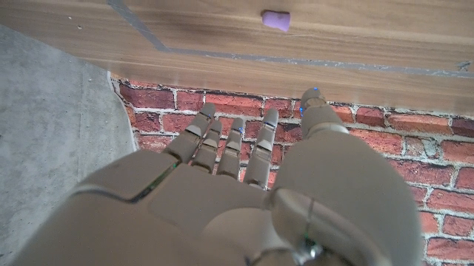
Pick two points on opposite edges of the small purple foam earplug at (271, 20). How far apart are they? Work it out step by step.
Physical size: about 2.5 cm
Edges: (262, 19), (289, 22)
Size in the image = sqrt((289 - 262)^2 + (22 - 19)^2) = 27 px
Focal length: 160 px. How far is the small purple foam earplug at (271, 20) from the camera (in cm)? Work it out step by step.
Distance from the camera = focal length * physical size / size in the image = 160 * 2.5 / 27 = 14.8 cm
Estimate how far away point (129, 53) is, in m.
0.30
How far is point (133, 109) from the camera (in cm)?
51.7
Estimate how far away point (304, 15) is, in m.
0.15
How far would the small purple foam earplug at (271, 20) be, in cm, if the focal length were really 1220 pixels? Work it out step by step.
Distance from the camera = focal length * physical size / size in the image = 1220 * 2.5 / 27 = 113.0 cm
